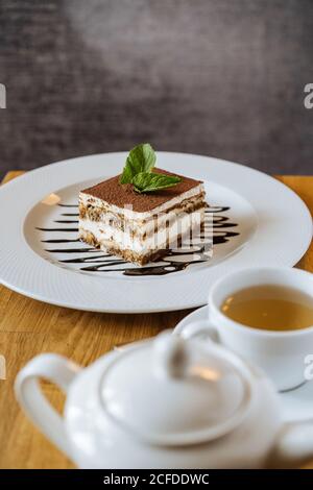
- How much jaw opening does the tiramisu slice require? A rough figure will do. Reply in plain English.
- It measures about 9 cm.
- Give the true size of the teapot lid along its longest axis. A rough figure will do. Reply in plain English.
- Best guess, 8 cm.
- I need the actual distance from the teapot lid at [176, 390] to the tiramisu slice at [141, 214], not the on-screen one. A rough figure will do. Reply in plain English.
- I'd say 34 cm.
